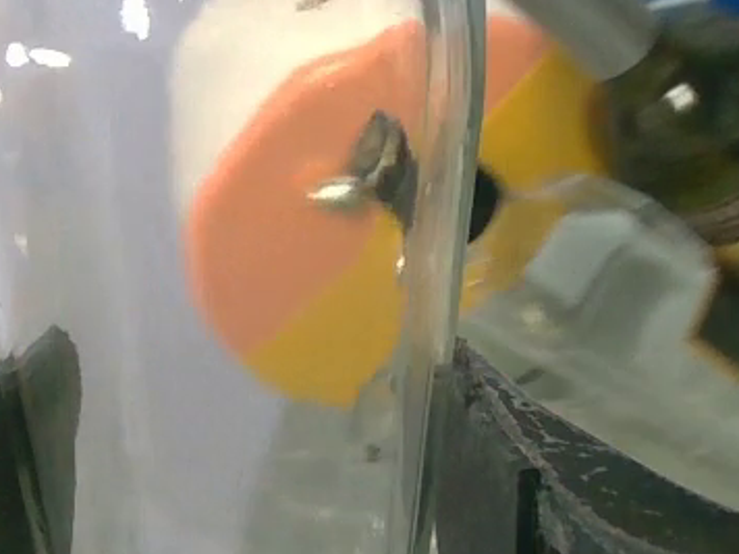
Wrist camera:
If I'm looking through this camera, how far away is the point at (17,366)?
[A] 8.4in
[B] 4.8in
B
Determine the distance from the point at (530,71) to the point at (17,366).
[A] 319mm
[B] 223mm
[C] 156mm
A
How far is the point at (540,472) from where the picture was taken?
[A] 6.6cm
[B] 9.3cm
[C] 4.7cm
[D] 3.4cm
B
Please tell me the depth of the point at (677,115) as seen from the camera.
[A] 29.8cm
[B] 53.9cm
A
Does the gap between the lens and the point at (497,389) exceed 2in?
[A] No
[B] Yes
B
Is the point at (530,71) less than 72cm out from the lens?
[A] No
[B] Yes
B
